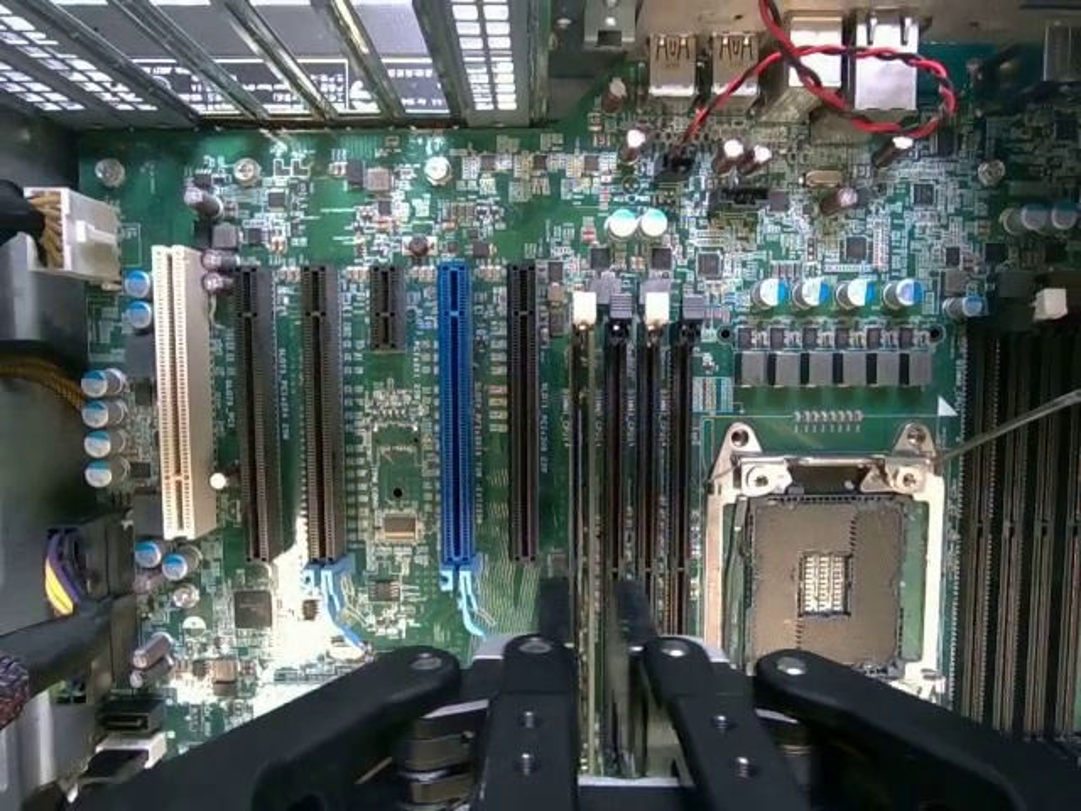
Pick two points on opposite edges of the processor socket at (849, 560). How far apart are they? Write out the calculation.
True size ≈ 7.8 cm
Opposite edges: (703, 560), (941, 560)
Apparent size = 941 - 703 = 238 px
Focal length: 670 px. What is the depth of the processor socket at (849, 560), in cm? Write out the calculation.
Distance = focal length · true size / apparent size = 670 · 7.8 / 238 = 22.0 cm
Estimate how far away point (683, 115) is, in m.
0.201
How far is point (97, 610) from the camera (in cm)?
16.4
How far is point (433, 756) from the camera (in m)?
0.099
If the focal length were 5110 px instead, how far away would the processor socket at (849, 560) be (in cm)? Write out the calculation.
Distance = focal length · true size / apparent size = 5110 · 7.8 / 238 = 167.5 cm
